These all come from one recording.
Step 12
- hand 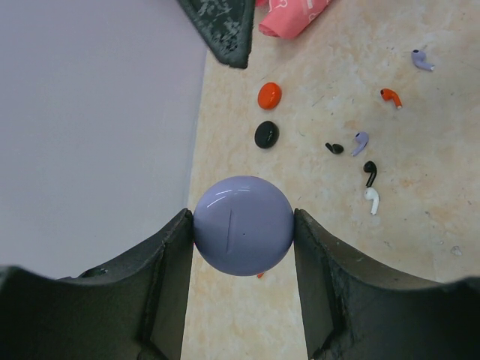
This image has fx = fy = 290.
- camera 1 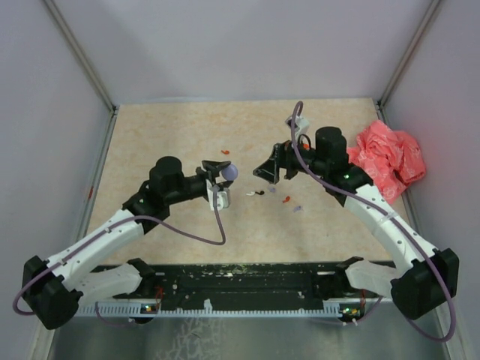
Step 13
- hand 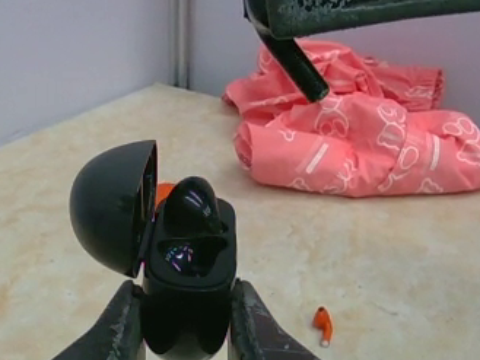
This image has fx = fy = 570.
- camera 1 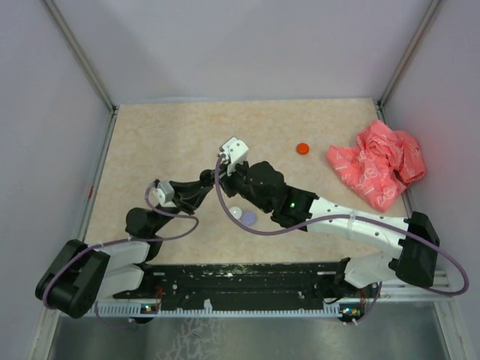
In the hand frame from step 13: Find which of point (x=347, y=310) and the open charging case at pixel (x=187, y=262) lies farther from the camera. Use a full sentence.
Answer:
From the camera's viewpoint, the farther of point (x=347, y=310) and the open charging case at pixel (x=187, y=262) is point (x=347, y=310).
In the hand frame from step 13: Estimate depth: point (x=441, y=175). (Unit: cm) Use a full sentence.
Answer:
Point (x=441, y=175) lies at roughly 63.7 cm from the camera.
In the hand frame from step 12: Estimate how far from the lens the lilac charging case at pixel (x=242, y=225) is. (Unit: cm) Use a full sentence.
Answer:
The lilac charging case at pixel (x=242, y=225) appears at a camera distance of 12.9 cm.
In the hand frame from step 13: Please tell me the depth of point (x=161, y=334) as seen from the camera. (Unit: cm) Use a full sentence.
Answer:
Point (x=161, y=334) has a depth from the camera of 12.7 cm.
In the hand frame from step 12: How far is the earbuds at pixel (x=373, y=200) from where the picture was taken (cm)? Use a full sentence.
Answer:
Looking through the camera, the earbuds at pixel (x=373, y=200) is about 35.1 cm away.
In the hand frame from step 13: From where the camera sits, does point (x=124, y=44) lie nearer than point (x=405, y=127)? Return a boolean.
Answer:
false
